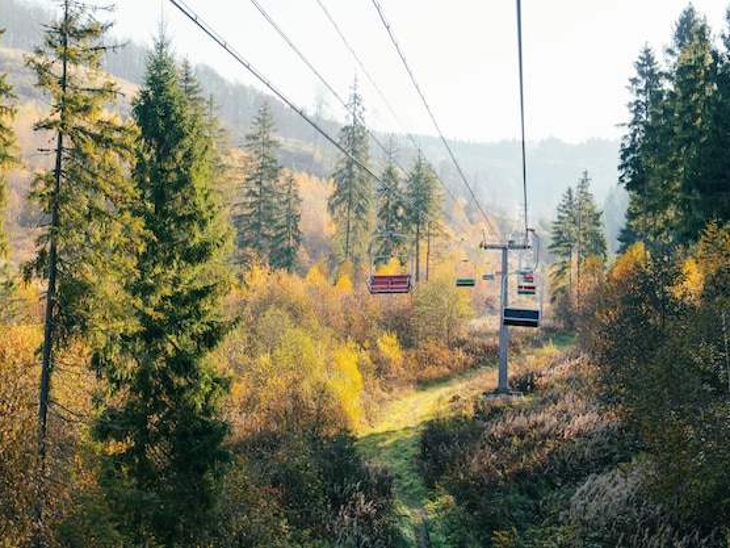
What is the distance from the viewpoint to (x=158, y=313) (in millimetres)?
14007

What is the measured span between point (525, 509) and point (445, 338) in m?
28.2

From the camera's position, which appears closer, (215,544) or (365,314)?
(215,544)

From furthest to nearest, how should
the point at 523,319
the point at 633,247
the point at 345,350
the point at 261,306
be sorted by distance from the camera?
the point at 633,247, the point at 261,306, the point at 345,350, the point at 523,319

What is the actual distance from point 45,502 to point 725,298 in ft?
58.7

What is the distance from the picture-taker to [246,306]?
33830 millimetres

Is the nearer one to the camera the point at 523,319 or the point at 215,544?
the point at 215,544

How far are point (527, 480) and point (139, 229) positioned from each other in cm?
1301

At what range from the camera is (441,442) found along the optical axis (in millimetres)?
22347

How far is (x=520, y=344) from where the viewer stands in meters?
47.2

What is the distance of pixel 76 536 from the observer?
37.9 ft

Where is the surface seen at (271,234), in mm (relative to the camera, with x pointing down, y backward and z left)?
(-3568, -52402, 8512)

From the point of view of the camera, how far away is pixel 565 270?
206 feet

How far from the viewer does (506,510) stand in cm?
1592

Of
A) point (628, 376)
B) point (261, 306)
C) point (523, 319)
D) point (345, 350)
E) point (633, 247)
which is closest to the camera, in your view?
point (628, 376)

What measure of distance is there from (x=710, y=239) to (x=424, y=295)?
2134 cm

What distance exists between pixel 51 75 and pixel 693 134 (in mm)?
30561

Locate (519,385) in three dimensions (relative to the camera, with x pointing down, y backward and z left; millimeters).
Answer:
(5729, -29896, -7913)

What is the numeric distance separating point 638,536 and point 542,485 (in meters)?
4.38

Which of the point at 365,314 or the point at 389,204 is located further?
the point at 389,204

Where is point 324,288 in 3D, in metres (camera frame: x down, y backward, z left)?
(1.08, -43.39, 3.01)

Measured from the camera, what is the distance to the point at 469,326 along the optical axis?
58269mm

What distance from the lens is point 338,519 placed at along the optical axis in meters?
16.0
